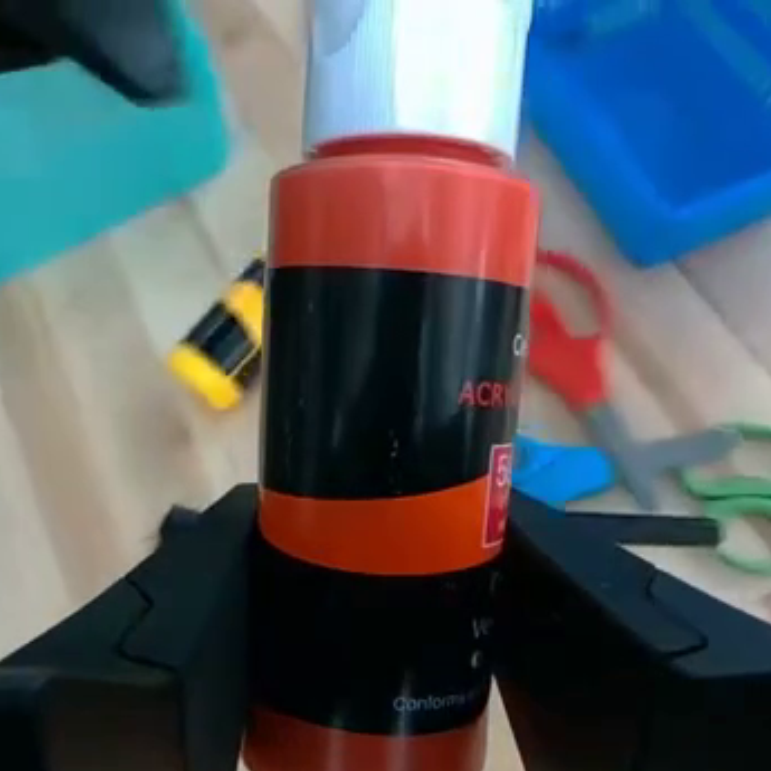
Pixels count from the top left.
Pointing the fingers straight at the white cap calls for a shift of 0.000 m to the right and 0.062 m up.
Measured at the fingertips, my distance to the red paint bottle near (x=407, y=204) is 0.051 m.
